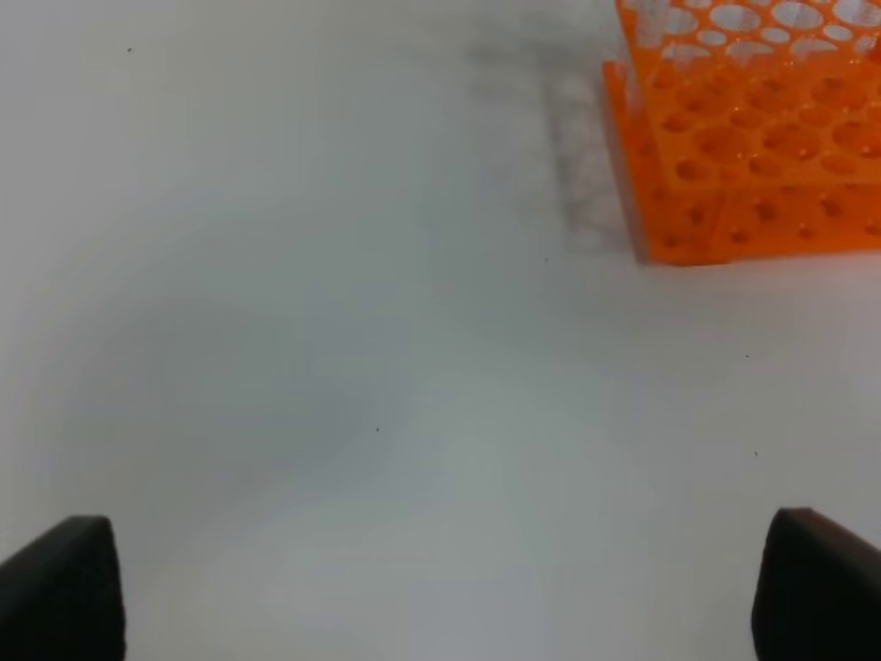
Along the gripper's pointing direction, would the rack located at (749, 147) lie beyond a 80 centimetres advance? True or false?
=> False.
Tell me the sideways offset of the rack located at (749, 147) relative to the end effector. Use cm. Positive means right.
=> +16.5
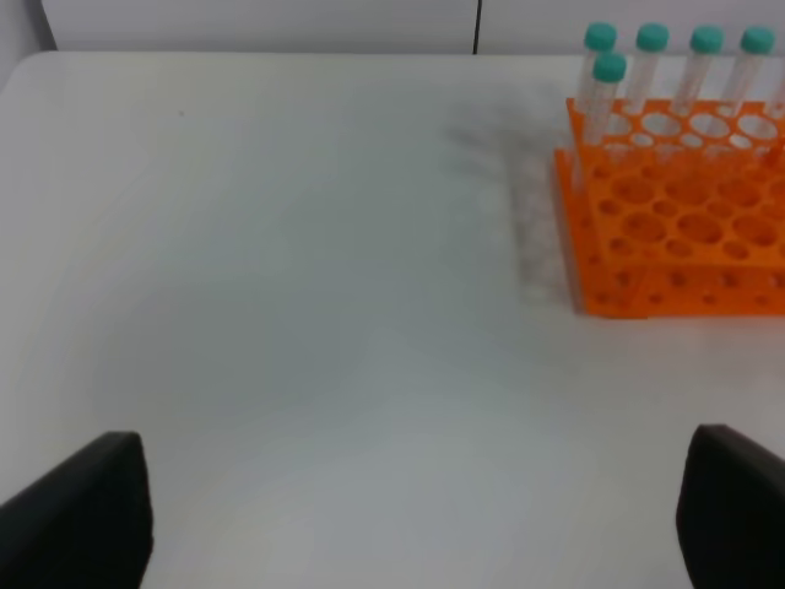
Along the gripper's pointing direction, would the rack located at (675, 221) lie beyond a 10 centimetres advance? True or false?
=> True.
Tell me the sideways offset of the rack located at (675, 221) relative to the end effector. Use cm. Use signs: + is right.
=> +17.5
